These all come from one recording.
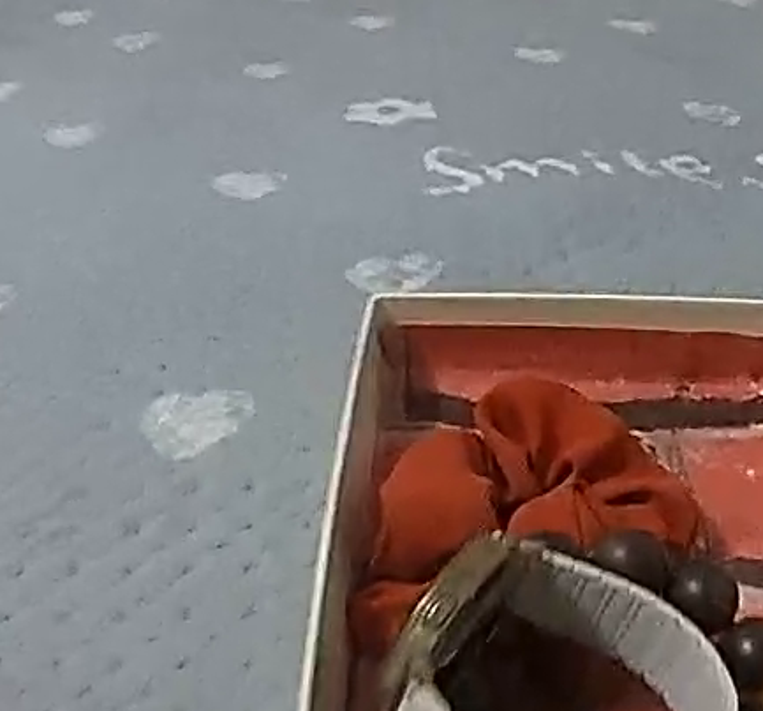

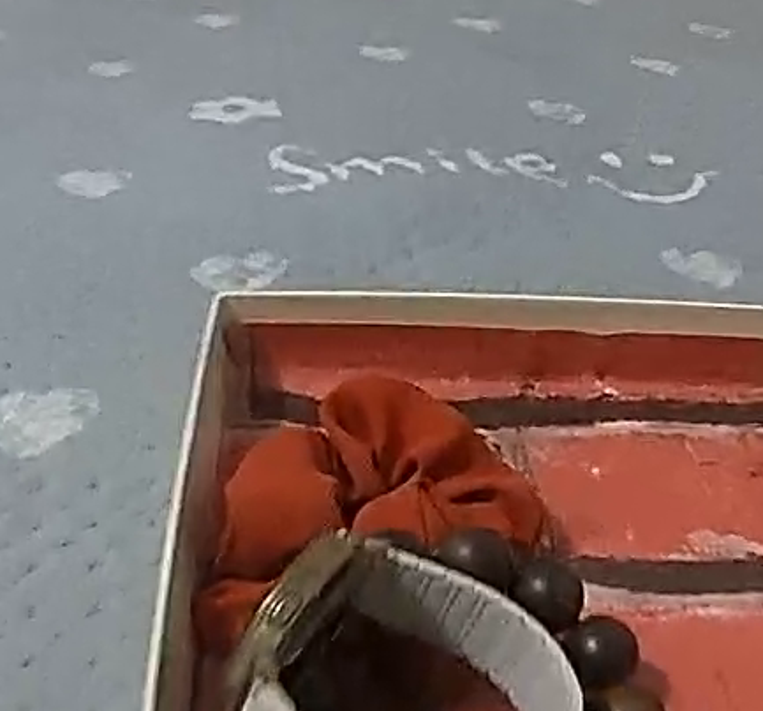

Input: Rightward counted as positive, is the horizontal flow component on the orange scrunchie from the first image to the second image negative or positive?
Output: negative
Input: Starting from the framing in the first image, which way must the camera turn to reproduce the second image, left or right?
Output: right
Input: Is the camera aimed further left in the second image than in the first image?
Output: no
